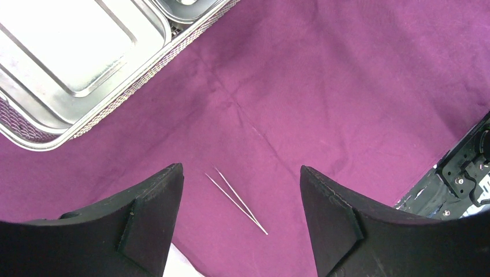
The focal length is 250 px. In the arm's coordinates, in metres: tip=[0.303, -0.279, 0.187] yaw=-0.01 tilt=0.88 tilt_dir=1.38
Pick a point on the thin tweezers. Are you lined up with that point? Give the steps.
Thin tweezers: pixel (251, 216)
Where the gripper would land, going straight down: (214, 152)
Gap right in the image ≈ 0.049 m
Gap up in the image ≈ -0.085 m
Image right, in the arm's axes = (cos(yaw), sin(yaw)) = (cos(-0.01), sin(-0.01)) = (1.000, -0.010)
Image up, in the arm's axes = (-sin(yaw), cos(yaw)) = (0.010, 1.000)
Move = gap right * image right + gap up * image up = 0.049 * (1.000, -0.010) + (-0.085) * (0.010, 1.000) = (0.048, -0.085) m
New position = tip + move = (0.303, -0.279) + (0.048, -0.085) = (0.351, -0.364) m
Distance to move = sqrt(0.048^2 + (-0.085)^2) = 0.098 m
Lined up (within 0.02 m)? 0.098 >= 0.02, so no
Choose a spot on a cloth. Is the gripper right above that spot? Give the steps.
Cloth: pixel (337, 86)
Where the gripper would land, going straight down: (214, 152)
Gap right in the image ≈ 0.168 m
Gap up in the image ≈ 0.090 m
Image right, in the arm's axes = (cos(yaw), sin(yaw)) = (cos(-0.01), sin(-0.01)) = (1.000, -0.010)
Image up, in the arm's axes = (-sin(yaw), cos(yaw)) = (0.010, 1.000)
Move = gap right * image right + gap up * image up = 0.168 * (1.000, -0.010) + 0.090 * (0.010, 1.000) = (0.169, 0.088) m
New position = tip + move = (0.303, -0.279) + (0.169, 0.088) = (0.472, -0.191) m
Distance to move = sqrt(0.169^2 + 0.088^2) = 0.191 m
Lined up (within 0.02 m)? 0.191 >= 0.02, so no
